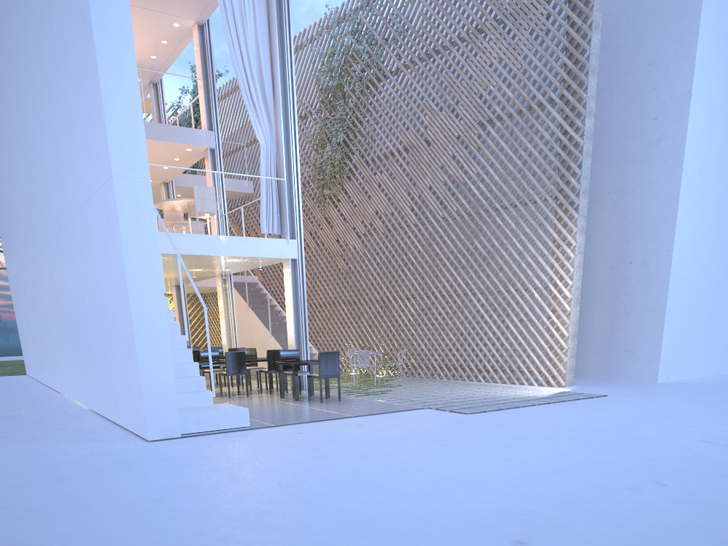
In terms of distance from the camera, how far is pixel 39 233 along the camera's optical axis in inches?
245

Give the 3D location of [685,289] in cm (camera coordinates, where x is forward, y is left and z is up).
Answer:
(624, -313, -16)

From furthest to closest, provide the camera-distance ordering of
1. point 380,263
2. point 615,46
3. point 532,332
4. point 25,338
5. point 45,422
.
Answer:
1. point 25,338
2. point 380,263
3. point 615,46
4. point 532,332
5. point 45,422

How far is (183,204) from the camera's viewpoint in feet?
20.3

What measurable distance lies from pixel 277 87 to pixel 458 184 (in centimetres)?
197

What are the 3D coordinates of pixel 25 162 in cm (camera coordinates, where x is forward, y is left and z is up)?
(630, 309, 92)

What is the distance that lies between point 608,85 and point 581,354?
253 cm

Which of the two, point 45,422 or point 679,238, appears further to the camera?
point 679,238

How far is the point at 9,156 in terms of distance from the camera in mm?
7324

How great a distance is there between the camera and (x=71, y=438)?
362 centimetres

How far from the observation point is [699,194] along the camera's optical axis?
6334 mm

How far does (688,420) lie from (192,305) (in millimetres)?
10026

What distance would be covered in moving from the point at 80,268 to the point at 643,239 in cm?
506

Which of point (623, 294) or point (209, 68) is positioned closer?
point (623, 294)

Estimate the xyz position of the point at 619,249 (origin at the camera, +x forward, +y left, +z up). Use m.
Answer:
(6.60, -2.58, 0.21)

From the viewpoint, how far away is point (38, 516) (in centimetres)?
198

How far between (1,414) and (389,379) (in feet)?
12.7

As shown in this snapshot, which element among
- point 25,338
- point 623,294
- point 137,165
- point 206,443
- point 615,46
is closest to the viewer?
point 206,443

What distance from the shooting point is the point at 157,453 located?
10.1 feet

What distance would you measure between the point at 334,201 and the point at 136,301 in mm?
5390

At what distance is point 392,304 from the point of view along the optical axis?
9.86m

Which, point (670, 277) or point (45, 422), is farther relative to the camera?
point (670, 277)

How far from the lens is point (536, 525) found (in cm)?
175
